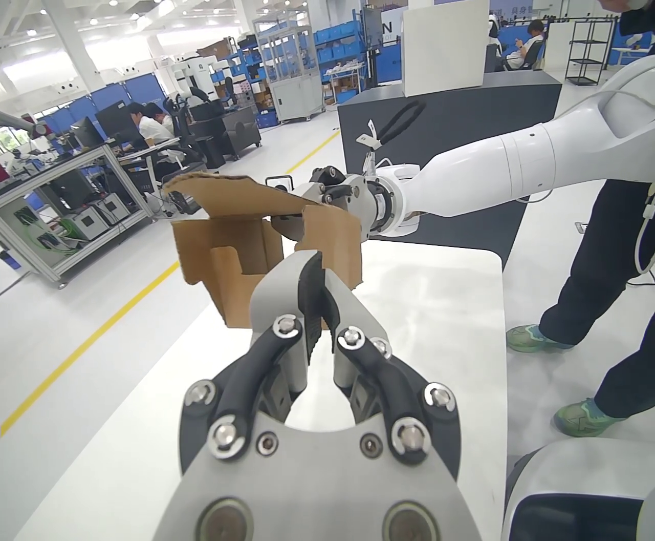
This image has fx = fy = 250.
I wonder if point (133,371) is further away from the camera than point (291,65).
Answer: Nope
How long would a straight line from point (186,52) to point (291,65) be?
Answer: 9.3 feet
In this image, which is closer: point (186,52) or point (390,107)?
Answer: Point (390,107)
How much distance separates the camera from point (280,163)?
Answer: 11.3 feet
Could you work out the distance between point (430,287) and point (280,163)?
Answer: 11.3 feet
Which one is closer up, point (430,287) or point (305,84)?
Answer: Point (430,287)
